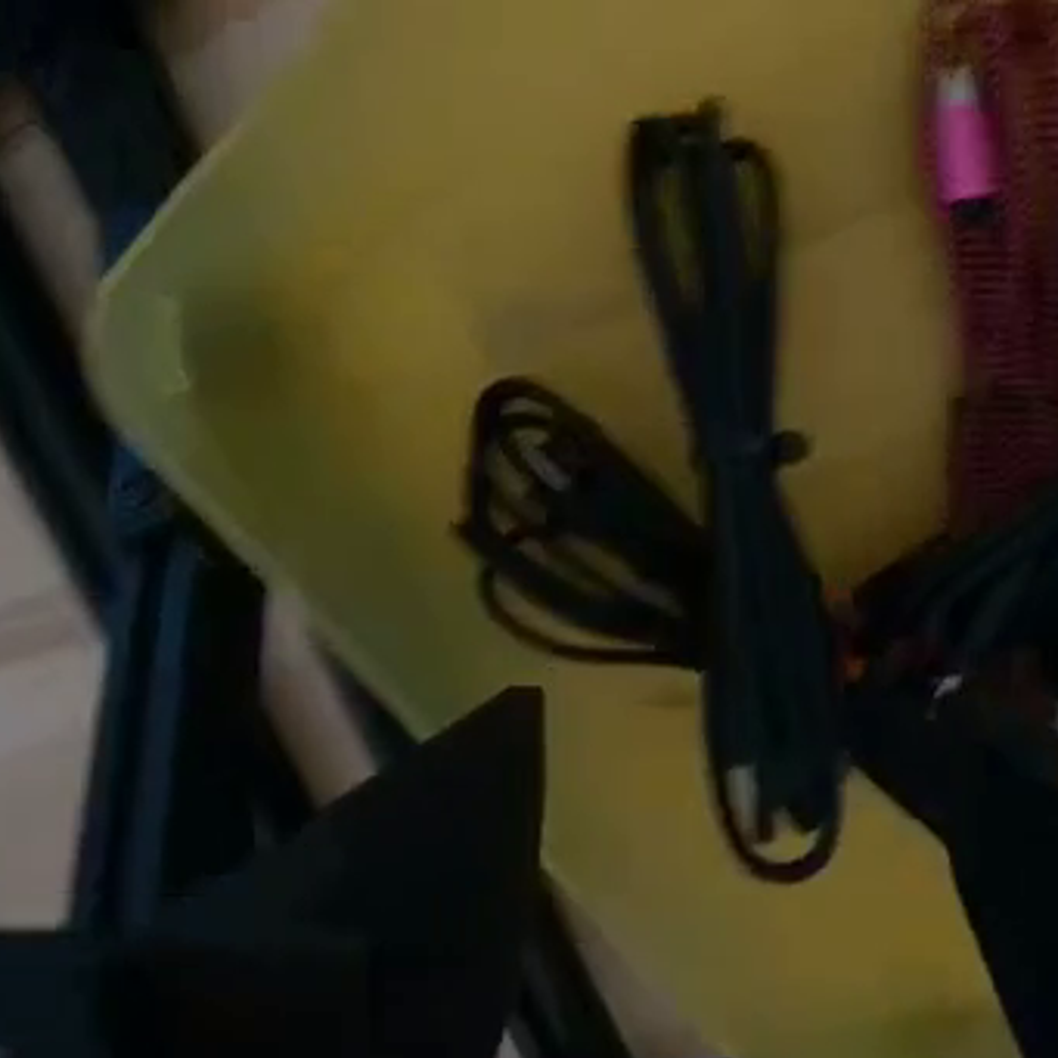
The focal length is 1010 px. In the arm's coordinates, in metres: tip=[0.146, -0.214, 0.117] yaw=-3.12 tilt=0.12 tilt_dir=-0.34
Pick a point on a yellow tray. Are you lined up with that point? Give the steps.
Yellow tray: pixel (283, 345)
Spot straight below the gripper: (764, 517)
Gap right in the image ≈ -0.111 m
Gap up in the image ≈ 0.030 m
Image right, in the arm's axes = (cos(yaw), sin(yaw)) = (cos(-3.12), sin(-3.12)) = (-1.000, -0.022)
Image up, in the arm's axes = (-sin(yaw), cos(yaw)) = (0.022, -1.000)
Move = gap right * image right + gap up * image up = -0.111 * (-1.000, -0.022) + 0.030 * (0.022, -1.000) = (0.112, -0.028) m
Goal = tip + move = (0.146, -0.214) + (0.112, -0.028) = (0.258, -0.242) m
Distance to move = sqrt(0.112^2 + (-0.028)^2) = 0.115 m
Lined up (within 0.02 m)? 0.115 >= 0.02, so no
